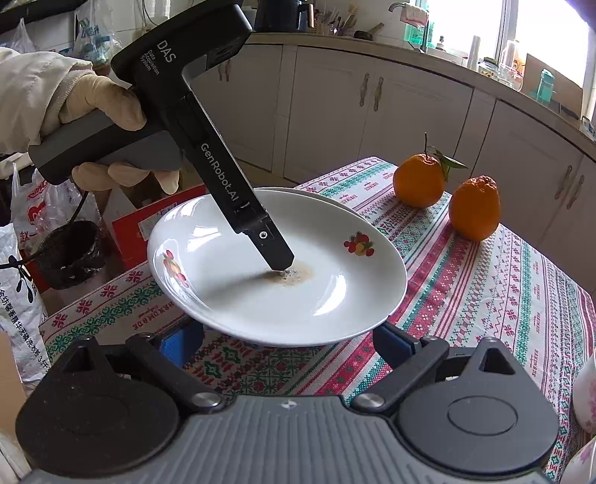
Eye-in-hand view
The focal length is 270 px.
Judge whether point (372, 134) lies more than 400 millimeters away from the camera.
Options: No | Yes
Yes

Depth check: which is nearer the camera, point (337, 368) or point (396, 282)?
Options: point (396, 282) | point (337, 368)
point (396, 282)

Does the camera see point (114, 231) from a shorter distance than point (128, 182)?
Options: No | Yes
No

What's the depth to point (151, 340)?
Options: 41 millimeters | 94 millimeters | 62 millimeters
94 millimeters

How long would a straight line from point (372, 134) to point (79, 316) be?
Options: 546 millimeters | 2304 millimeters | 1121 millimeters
1121 millimeters

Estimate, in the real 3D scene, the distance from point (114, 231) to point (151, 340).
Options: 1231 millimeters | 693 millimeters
693 millimeters

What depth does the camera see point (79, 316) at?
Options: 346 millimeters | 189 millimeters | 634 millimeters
189 millimeters

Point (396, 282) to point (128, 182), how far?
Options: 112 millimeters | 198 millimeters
198 millimeters

